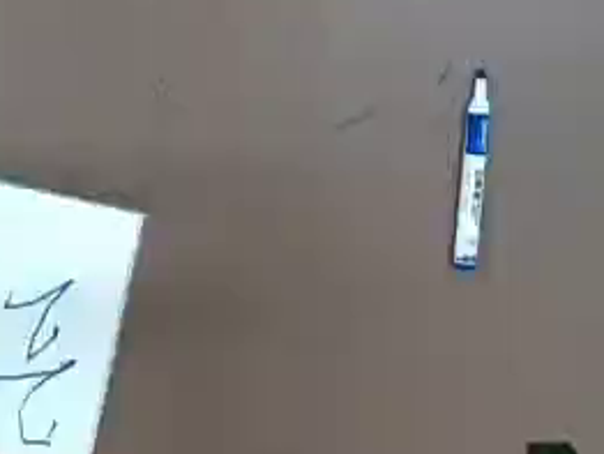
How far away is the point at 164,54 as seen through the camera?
60.1 centimetres

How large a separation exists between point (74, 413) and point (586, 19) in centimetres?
44.7

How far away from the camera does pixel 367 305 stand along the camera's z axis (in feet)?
2.063

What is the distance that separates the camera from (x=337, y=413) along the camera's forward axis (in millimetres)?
644

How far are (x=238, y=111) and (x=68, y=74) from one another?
11.9 centimetres

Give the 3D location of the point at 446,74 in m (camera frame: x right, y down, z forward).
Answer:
(0.098, -0.104, 0.598)

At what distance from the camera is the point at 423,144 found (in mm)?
607

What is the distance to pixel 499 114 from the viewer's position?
602 mm

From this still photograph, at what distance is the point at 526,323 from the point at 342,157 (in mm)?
173

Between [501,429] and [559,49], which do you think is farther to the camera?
[501,429]

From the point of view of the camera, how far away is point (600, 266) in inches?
24.36

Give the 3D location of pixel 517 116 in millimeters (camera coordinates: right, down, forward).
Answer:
(147, -76, 601)

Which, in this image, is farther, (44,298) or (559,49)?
(44,298)

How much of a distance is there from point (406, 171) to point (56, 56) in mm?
252

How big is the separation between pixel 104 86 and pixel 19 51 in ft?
0.206

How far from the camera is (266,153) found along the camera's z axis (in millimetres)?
611

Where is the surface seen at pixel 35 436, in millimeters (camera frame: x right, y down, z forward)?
(-187, 146, 648)

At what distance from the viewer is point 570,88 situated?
597mm

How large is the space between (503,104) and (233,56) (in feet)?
0.611

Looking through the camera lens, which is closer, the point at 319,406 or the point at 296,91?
the point at 296,91

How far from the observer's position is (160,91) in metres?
0.606
